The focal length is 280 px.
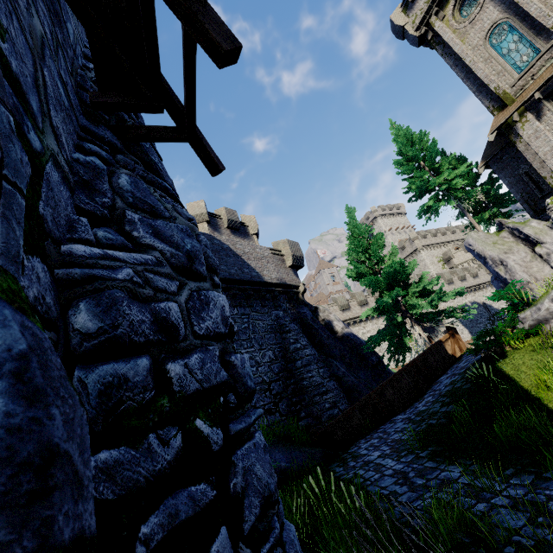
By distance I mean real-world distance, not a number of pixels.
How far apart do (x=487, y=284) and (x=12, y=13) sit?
58119 mm

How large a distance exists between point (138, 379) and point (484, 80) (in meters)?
26.4

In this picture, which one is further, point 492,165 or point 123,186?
point 492,165

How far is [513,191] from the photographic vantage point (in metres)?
20.9

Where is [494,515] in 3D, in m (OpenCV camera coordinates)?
(2.81, 3.08, 3.56)

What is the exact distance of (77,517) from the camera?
2.13 ft

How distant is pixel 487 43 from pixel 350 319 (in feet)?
91.5

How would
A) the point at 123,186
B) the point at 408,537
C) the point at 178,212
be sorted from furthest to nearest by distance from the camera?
1. the point at 408,537
2. the point at 178,212
3. the point at 123,186

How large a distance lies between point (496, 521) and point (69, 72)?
669 cm

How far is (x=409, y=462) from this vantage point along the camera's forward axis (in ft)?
21.5

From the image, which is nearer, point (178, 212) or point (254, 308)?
point (178, 212)

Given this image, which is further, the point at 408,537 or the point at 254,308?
the point at 254,308

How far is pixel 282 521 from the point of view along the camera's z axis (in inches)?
83.9

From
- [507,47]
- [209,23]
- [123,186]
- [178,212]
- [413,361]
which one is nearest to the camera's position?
[209,23]

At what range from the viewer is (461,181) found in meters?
22.8

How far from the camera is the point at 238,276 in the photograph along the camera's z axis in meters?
14.0

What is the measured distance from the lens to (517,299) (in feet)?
32.2

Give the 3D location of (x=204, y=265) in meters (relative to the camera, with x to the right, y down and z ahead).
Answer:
(-0.65, -0.10, 2.49)

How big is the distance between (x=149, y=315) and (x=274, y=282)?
46.4 ft

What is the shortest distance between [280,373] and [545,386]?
9.48 meters

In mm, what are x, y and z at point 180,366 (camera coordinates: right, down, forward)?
(-594, 557, 1706)

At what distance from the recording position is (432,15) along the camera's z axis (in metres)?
21.1

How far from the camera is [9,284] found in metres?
0.79
